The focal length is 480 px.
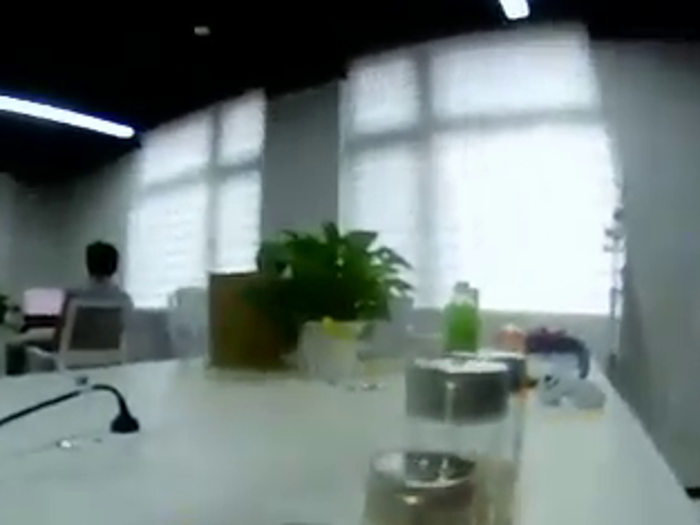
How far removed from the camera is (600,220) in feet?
7.442

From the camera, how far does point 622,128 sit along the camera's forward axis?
7.297 feet

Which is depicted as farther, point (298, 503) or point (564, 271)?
point (564, 271)

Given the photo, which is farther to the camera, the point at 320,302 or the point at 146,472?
the point at 320,302

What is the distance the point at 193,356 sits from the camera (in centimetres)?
123.0

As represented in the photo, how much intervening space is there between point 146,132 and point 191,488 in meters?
4.639

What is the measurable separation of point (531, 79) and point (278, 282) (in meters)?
2.231

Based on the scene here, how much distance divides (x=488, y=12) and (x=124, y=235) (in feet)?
12.362

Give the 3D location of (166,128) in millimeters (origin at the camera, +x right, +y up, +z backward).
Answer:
(-1703, 1341, -4123)

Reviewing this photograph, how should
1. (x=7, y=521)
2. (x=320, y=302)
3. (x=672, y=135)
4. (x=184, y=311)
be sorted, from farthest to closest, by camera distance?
(x=672, y=135) → (x=184, y=311) → (x=320, y=302) → (x=7, y=521)

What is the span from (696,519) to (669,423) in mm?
2248

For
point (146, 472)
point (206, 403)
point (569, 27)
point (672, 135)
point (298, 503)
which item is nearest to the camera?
point (298, 503)

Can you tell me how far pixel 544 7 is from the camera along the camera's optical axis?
2.491 meters

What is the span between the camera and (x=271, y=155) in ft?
11.283

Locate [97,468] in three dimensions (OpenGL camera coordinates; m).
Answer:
(-0.233, -0.182, -0.354)

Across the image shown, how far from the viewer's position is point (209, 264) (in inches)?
143.41

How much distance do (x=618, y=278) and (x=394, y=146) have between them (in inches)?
61.62

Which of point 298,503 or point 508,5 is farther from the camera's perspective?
point 508,5

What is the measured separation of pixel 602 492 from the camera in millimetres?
333

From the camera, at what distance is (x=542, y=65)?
2.498 meters

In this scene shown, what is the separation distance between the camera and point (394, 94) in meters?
2.983

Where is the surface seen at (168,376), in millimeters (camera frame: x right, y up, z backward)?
(-410, -250, -980)

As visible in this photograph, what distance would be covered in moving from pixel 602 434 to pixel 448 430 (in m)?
0.456
